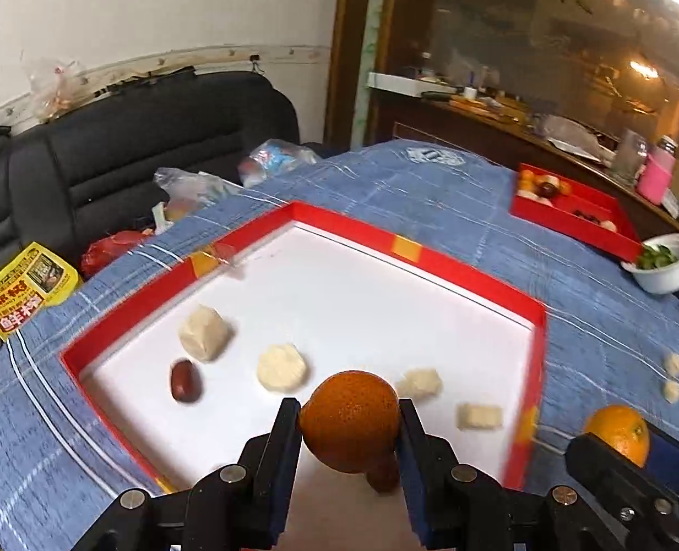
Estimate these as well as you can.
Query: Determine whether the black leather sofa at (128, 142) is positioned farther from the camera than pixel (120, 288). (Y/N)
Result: Y
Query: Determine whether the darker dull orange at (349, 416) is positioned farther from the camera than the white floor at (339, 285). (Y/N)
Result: N
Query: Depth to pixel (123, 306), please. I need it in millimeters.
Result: 193 millimeters
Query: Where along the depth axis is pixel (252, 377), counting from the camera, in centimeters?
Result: 19.3 centimeters
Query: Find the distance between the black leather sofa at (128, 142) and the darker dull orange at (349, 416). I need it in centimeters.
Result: 108.4 centimeters
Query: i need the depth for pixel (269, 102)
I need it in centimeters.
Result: 112.5 centimeters
